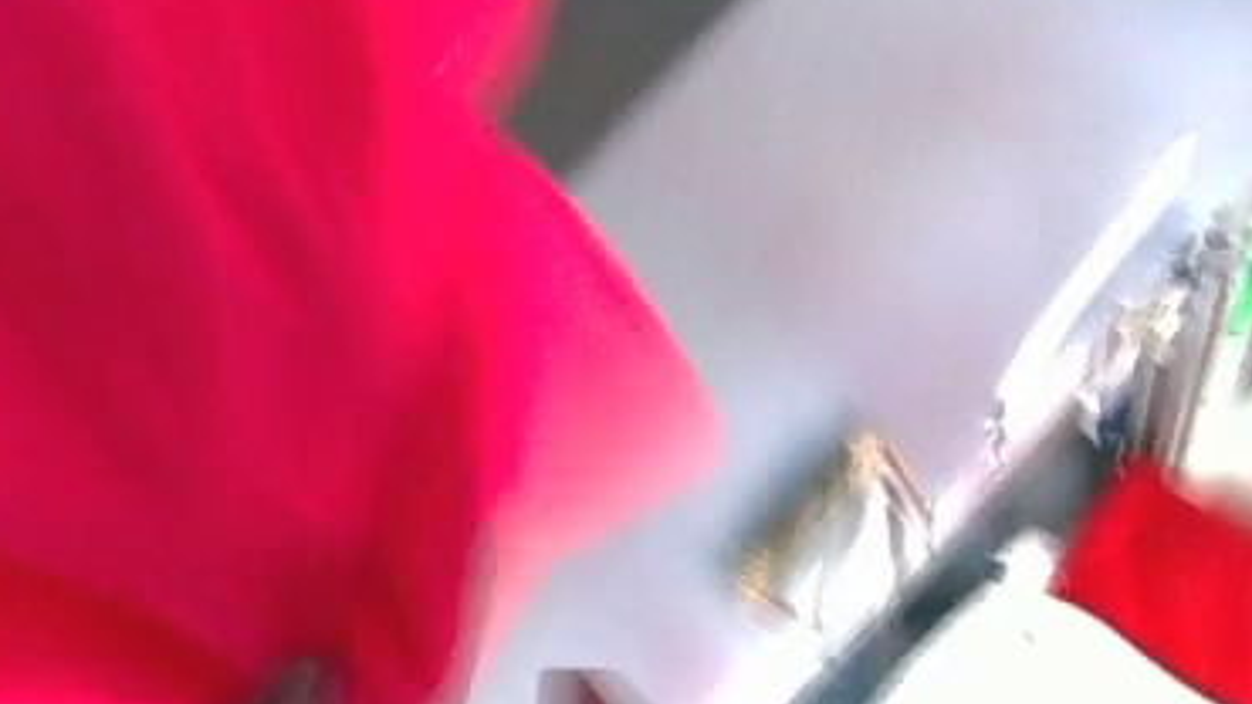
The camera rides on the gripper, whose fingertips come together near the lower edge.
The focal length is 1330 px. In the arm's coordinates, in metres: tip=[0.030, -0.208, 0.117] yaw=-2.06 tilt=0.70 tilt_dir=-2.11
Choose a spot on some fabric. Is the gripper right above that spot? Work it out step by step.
Fabric: pixel (5, 286)
Going straight down, the gripper lands at: (377, 619)
Gap right in the image ≈ -0.017 m
Gap up in the image ≈ 0.033 m
Image right, in the arm's axes = (cos(yaw), sin(yaw)) = (cos(-2.06), sin(-2.06)) = (-0.470, -0.883)
Image up, in the arm's axes = (-sin(yaw), cos(yaw)) = (0.883, -0.470)
Move = gap right × image right + gap up × image up = -0.017 × (-0.470, -0.883) + 0.033 × (0.883, -0.470) = (0.037, 0.000) m
New position = tip + move = (0.030, -0.208) + (0.037, 0.000) = (0.067, -0.208) m
Distance to move = √(0.037² + 0.000²) = 0.037 m
Lined up (within 0.02 m)? 0.037 ≥ 0.02, so no
